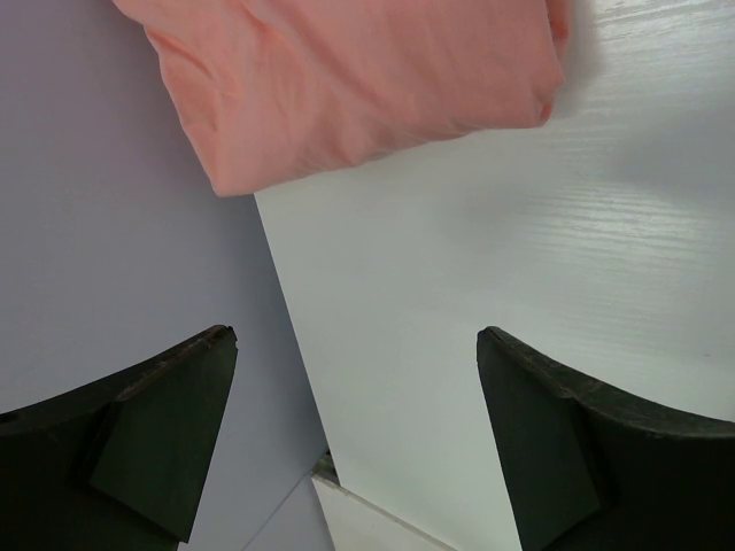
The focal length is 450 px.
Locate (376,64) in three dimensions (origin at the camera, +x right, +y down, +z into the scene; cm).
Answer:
(0.2, -8.9, 18.3)

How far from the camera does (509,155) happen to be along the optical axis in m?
0.205

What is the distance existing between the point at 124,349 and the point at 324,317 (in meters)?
0.143

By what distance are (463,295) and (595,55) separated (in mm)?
133

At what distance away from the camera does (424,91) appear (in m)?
0.177

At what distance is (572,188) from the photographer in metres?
0.194

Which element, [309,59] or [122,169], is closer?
[309,59]

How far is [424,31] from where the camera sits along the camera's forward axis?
0.166m

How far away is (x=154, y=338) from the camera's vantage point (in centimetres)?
32.8

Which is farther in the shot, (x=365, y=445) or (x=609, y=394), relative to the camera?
(x=365, y=445)

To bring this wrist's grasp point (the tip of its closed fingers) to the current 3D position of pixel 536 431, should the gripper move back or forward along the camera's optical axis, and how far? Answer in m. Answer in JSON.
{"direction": "back", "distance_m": 0.054}

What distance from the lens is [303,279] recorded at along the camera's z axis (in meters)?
0.345

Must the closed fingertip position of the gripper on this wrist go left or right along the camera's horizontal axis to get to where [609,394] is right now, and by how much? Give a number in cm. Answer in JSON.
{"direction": "right", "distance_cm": 5.1}

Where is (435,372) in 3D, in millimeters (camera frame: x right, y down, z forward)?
(44, 61, 301)

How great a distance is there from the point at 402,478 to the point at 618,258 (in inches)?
10.78

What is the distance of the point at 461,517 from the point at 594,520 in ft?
1.068

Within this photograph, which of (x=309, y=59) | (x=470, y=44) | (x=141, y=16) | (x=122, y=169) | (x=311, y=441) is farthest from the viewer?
(x=311, y=441)

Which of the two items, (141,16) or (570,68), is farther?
(141,16)

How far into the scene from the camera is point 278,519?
0.461m

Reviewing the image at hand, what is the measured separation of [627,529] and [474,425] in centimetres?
24.4

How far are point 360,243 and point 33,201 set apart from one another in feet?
0.633

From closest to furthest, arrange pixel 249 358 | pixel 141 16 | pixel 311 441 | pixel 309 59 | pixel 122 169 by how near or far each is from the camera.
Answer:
pixel 309 59
pixel 141 16
pixel 122 169
pixel 249 358
pixel 311 441

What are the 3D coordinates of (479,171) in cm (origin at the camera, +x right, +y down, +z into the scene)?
(5.3, -5.4, 21.8)

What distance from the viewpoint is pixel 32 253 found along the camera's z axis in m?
0.262

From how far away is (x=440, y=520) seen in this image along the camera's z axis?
37.9 centimetres

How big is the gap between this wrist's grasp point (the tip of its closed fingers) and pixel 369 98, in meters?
0.104

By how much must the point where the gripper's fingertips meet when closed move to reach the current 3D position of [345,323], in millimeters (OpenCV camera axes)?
(-13, 15, 188)
